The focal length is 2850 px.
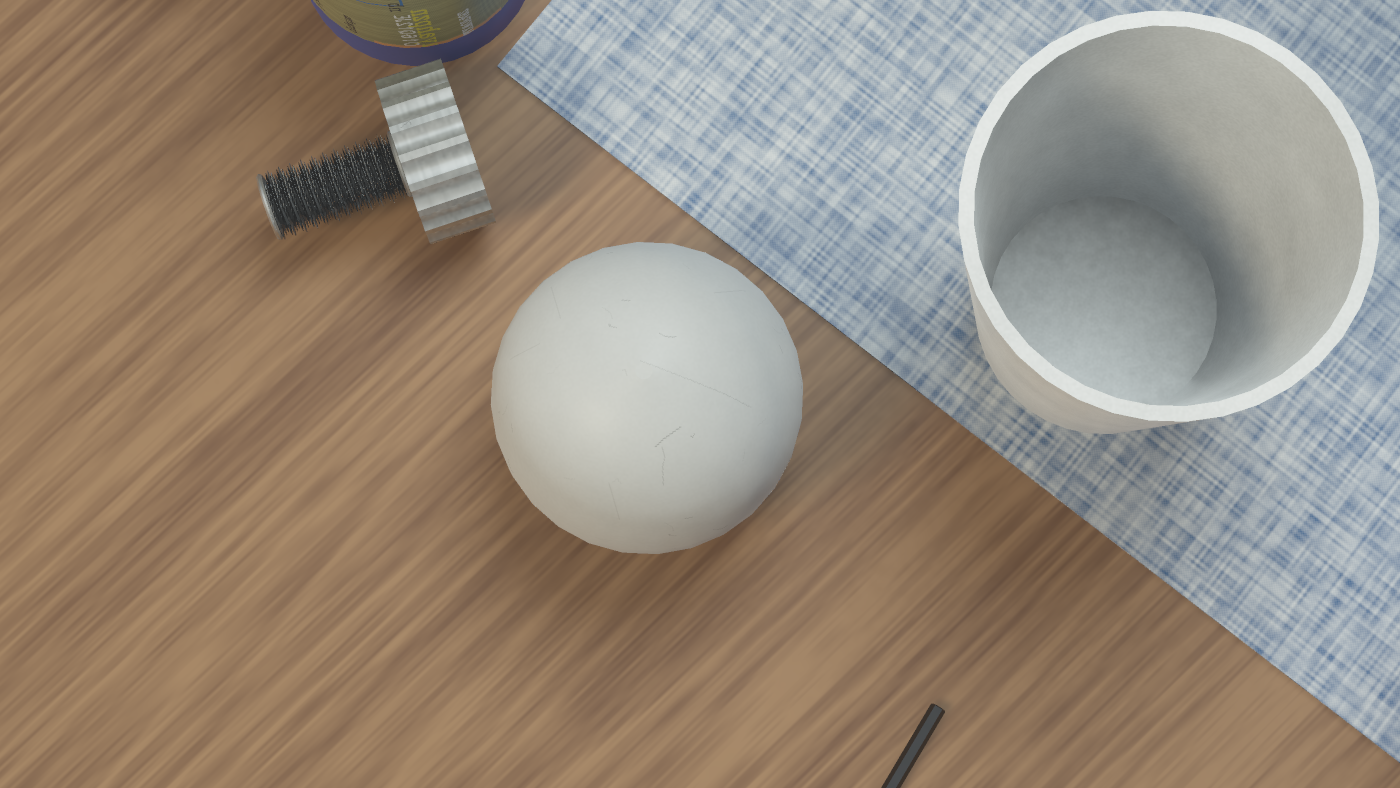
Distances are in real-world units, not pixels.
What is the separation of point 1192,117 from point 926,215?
3.01 inches

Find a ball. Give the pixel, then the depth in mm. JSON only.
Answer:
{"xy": [647, 397], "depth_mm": 576}

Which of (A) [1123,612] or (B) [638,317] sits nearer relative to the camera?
(B) [638,317]

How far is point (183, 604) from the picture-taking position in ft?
2.086

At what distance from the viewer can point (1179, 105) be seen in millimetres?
592

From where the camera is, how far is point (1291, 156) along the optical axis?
0.578 m

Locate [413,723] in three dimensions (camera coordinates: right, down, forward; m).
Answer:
(-0.064, 0.073, 0.631)

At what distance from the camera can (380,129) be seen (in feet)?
2.144

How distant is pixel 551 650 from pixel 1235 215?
0.178m

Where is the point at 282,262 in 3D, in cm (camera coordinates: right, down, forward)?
(-9.5, -3.0, 64.9)

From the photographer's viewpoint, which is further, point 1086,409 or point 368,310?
point 368,310

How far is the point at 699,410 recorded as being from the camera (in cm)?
57.8

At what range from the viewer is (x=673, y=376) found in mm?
577

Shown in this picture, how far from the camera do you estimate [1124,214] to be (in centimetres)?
64.5

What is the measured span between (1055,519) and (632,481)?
0.110 meters

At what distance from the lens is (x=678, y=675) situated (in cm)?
63.3

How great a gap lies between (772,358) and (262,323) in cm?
12.7
